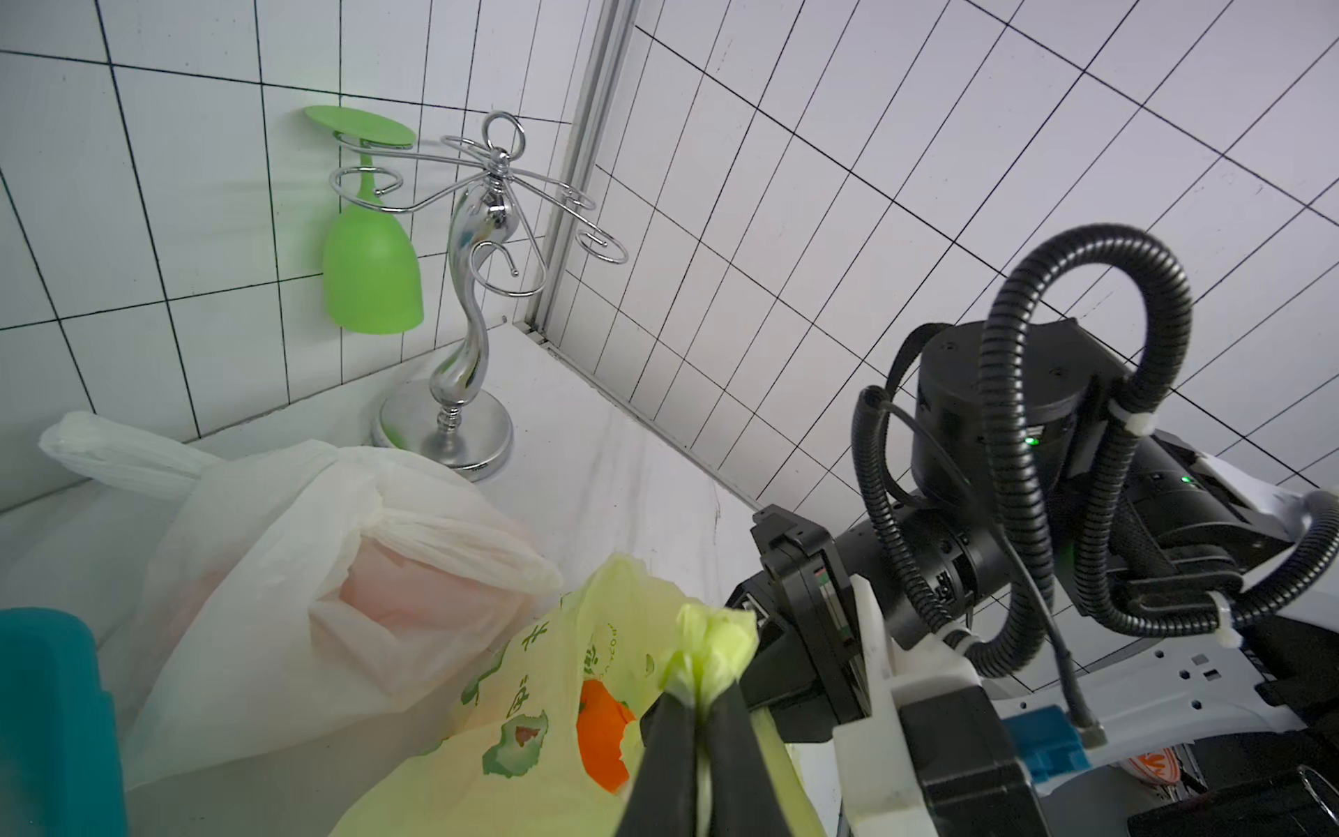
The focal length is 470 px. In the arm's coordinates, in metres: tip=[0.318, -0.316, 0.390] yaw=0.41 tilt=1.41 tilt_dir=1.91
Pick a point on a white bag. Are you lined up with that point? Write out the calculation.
White bag: at (341, 570)
Where the gripper would land if lowered straight down: (694, 685)
Error right in the picture ≈ -0.150 m
Error up in the picture ≈ 0.160 m
Picture right, in the arm's axes = (cos(yaw), sin(yaw)) = (cos(0.41), sin(0.41)) = (0.917, 0.399)
Picture up, in the arm's axes = (-sin(yaw), cos(yaw)) = (-0.399, 0.917)
Move = error right * picture right + error up * picture up = -0.150 * (0.917, 0.399) + 0.160 * (-0.399, 0.917) = (-0.201, 0.087) m
Goal = tip + move = (0.318, -0.316) + (-0.201, 0.087) = (0.117, -0.229) m
Length of the move = sqrt((-0.201)^2 + 0.087^2) = 0.219 m
Lined up (within 0.02 m)? 0.219 >= 0.02, so no
